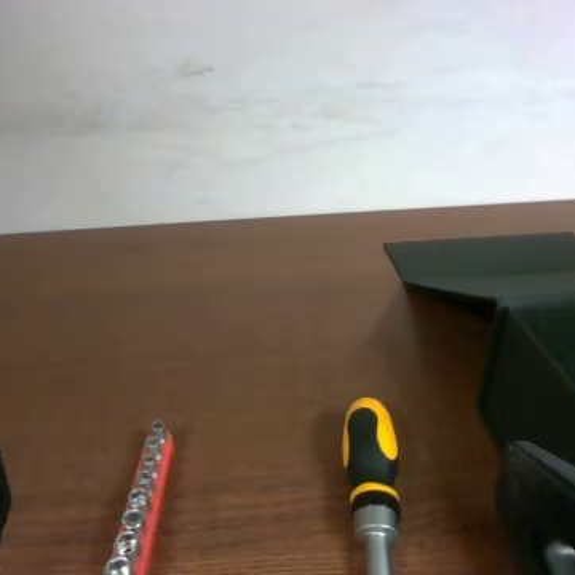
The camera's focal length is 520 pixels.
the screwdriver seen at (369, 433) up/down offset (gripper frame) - down: 5 inches
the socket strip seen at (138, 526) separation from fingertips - 7 inches
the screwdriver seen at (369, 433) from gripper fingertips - 8 inches
